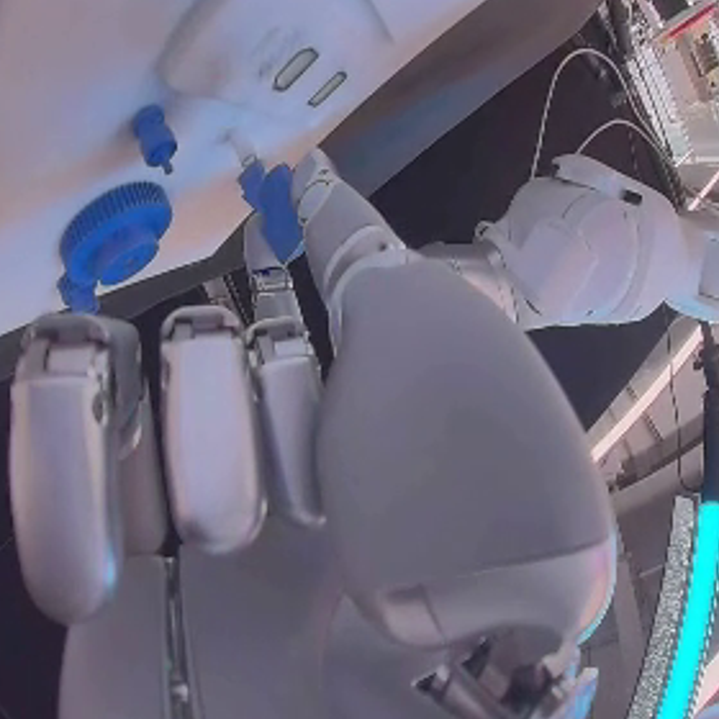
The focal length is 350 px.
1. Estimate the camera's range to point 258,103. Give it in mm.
136 millimeters
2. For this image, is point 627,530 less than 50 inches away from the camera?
no
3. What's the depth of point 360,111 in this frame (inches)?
9.5 inches
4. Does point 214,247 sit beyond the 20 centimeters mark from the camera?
yes
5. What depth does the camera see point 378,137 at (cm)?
33.3 centimeters
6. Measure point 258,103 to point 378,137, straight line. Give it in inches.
9.0 inches
